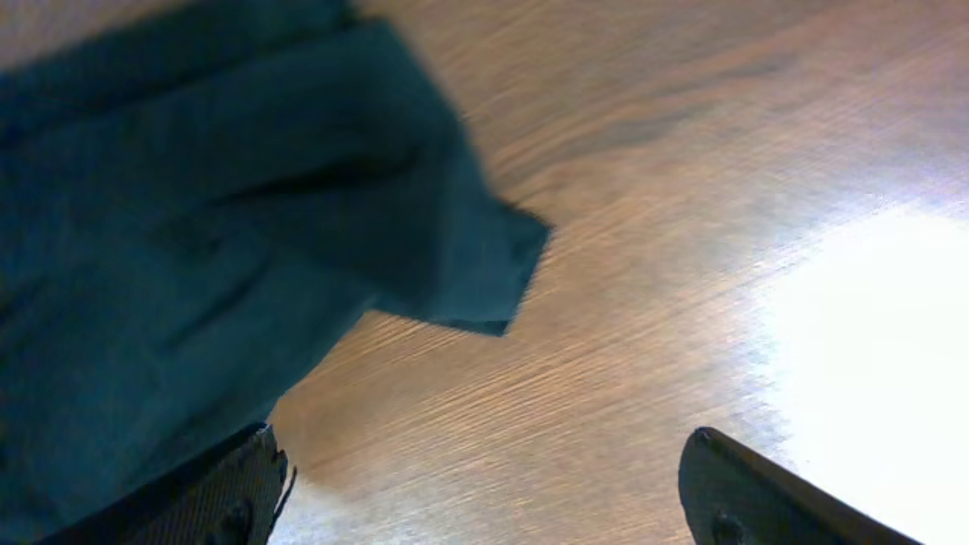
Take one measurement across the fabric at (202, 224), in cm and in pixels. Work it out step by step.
Actual size ~ 19.9 cm
Opposite edges: (118, 34), (278, 395)
Size in pixels = sqrt((278 - 118)**2 + (395 - 34)**2) = 395 px
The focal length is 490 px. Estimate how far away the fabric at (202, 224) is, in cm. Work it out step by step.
Distance from the camera = focal length * actual size / size in pixels = 490 * 19.9 / 395 = 24.7 cm
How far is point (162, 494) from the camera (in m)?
0.064
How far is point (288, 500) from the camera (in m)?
0.280
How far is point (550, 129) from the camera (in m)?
0.212
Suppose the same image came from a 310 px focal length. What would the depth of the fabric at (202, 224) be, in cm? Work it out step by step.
Distance from the camera = focal length * actual size / size in pixels = 310 * 19.9 / 395 = 15.6 cm
